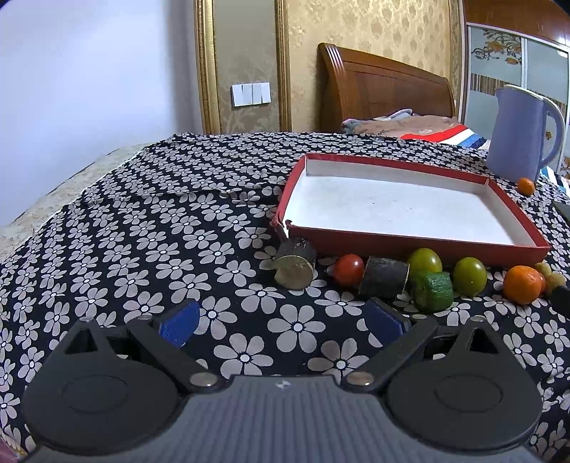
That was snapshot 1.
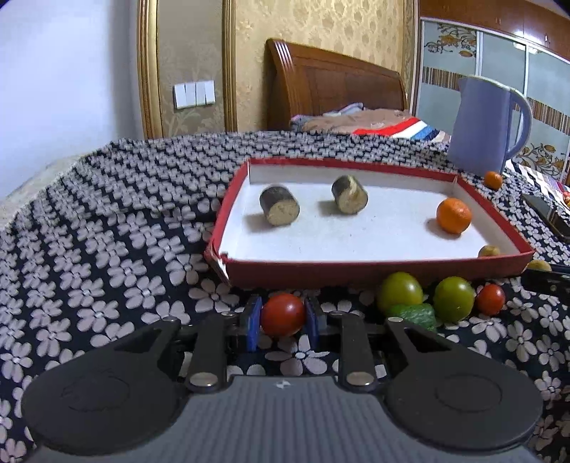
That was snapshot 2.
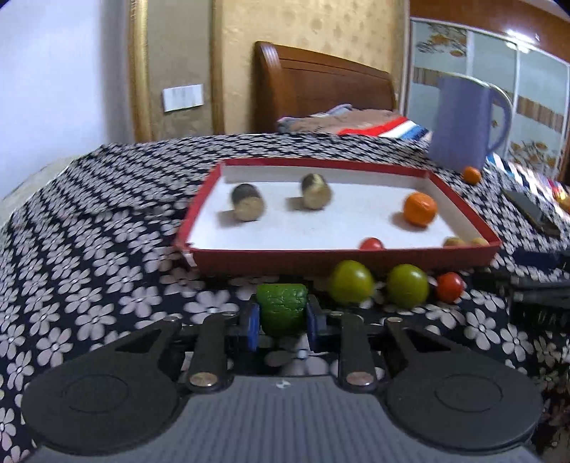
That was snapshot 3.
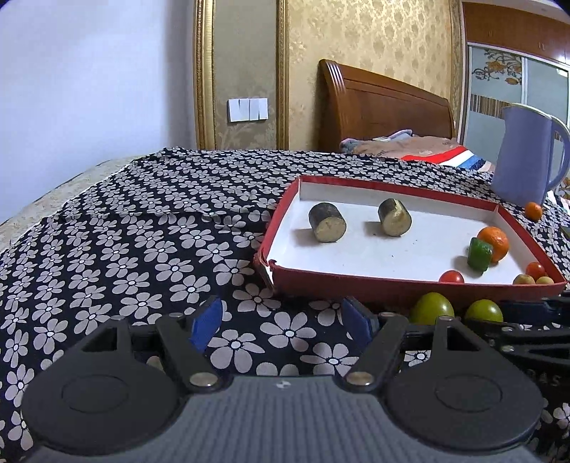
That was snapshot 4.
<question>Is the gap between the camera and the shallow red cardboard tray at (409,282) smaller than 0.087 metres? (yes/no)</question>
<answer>no</answer>
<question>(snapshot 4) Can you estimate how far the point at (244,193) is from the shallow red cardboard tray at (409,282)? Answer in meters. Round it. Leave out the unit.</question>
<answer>0.29</answer>
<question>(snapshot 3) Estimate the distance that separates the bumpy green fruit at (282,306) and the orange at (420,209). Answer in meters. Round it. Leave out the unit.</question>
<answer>0.22</answer>
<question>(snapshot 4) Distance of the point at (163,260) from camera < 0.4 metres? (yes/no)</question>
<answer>yes</answer>
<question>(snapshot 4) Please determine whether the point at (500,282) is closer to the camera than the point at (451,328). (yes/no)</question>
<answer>no</answer>
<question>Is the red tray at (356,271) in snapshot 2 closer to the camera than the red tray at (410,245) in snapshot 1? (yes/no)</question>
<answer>yes</answer>
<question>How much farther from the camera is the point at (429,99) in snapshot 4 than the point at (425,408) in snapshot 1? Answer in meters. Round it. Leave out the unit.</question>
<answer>1.71</answer>
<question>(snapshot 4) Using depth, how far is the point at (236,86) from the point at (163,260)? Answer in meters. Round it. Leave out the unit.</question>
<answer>0.88</answer>
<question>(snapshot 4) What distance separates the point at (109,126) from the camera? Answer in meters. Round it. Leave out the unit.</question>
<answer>0.74</answer>
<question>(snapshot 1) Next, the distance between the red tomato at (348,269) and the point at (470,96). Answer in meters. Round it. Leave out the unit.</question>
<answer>3.85</answer>
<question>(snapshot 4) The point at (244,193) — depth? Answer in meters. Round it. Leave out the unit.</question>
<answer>0.40</answer>
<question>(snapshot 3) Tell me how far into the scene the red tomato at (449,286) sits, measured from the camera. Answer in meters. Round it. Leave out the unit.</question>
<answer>0.19</answer>
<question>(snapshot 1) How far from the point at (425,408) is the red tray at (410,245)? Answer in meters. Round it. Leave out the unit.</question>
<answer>0.20</answer>
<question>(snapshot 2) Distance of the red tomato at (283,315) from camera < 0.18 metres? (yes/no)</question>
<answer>yes</answer>
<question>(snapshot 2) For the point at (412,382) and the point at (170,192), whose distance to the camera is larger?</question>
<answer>point at (170,192)</answer>
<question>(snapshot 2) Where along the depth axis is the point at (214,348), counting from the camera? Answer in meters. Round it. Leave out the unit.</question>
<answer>0.08</answer>
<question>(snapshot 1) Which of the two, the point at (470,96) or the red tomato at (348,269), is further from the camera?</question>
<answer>point at (470,96)</answer>
